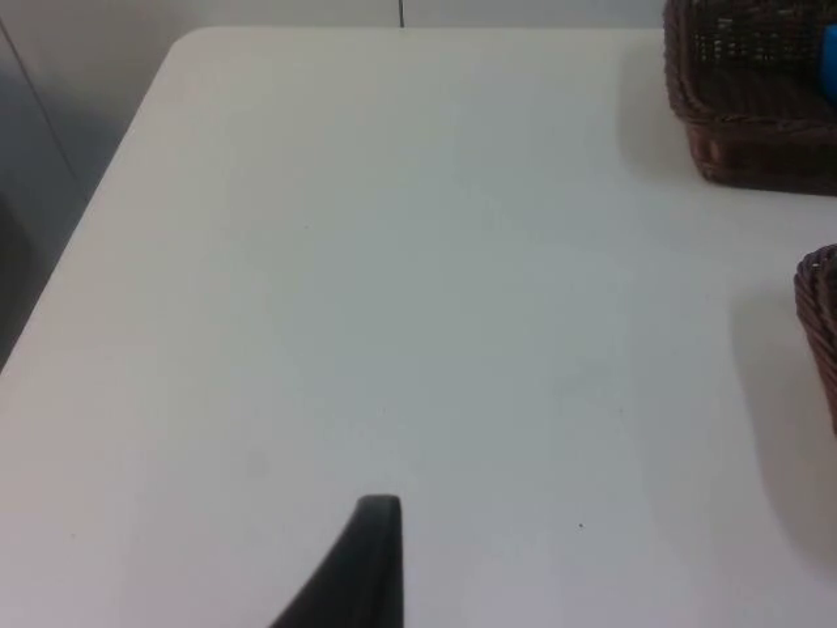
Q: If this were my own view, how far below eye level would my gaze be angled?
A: Approximately 49 degrees.
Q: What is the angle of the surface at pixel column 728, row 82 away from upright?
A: Approximately 90 degrees.
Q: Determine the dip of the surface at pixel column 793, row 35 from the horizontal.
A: Approximately 74 degrees.
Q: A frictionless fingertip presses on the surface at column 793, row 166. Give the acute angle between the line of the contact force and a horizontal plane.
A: Approximately 18 degrees.
